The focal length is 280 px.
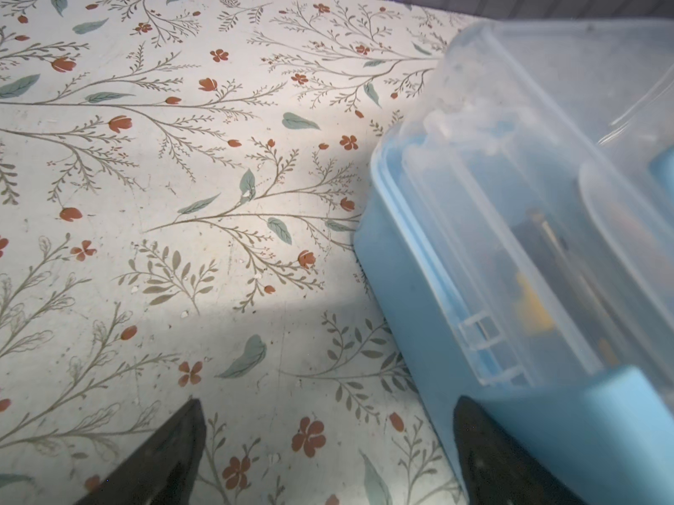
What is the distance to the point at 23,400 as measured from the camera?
0.13 m

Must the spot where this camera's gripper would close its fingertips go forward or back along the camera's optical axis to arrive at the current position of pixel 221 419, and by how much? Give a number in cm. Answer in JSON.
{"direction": "forward", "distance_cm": 4.5}

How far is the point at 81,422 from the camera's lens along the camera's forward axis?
127 millimetres

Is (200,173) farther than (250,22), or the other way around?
(250,22)

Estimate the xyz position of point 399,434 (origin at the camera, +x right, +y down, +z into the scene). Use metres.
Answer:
(0.034, 0.091, 0.153)

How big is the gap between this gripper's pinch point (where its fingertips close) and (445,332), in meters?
0.06

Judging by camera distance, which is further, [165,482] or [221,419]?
[221,419]

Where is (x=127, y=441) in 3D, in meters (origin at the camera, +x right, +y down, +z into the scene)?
(-0.097, 0.082, 0.128)

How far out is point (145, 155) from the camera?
0.637ft

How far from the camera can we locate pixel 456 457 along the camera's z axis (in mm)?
145

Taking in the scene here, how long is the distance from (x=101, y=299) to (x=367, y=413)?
6.13 inches

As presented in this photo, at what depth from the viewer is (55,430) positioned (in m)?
0.12

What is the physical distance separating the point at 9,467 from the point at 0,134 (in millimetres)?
187

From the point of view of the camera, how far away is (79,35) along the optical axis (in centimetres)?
23.0

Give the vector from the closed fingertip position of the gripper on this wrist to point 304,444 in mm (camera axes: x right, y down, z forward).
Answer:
(-13, 39, 48)

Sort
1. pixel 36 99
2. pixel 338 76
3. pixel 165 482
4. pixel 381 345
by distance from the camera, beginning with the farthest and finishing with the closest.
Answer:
1. pixel 338 76
2. pixel 36 99
3. pixel 381 345
4. pixel 165 482

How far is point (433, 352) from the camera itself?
135mm

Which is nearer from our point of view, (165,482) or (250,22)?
(165,482)

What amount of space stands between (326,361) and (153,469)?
0.336ft

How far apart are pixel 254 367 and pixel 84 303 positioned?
0.316 feet

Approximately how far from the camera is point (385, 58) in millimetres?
305

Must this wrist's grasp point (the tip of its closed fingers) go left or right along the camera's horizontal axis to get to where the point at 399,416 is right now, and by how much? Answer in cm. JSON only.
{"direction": "right", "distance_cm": 3.8}

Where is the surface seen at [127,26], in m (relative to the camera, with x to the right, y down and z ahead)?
(-0.186, -0.188, 0.246)

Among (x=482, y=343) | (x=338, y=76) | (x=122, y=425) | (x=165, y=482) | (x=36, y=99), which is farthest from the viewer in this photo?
(x=338, y=76)

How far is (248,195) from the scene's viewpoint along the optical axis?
0.20 meters

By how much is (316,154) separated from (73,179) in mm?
162

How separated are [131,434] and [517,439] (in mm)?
156
